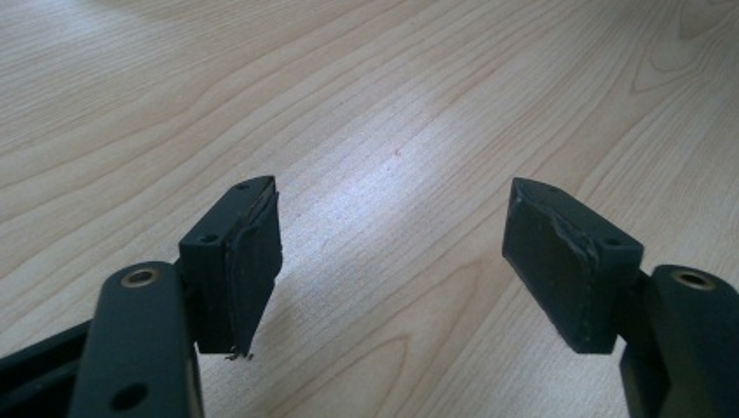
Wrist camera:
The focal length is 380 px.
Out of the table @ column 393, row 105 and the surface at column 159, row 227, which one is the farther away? The table @ column 393, row 105.
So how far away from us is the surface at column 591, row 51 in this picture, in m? Roughly 0.208 metres.
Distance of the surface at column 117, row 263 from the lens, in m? Roughly 0.120 metres.
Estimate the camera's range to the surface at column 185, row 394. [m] Roughly 0.047 metres.
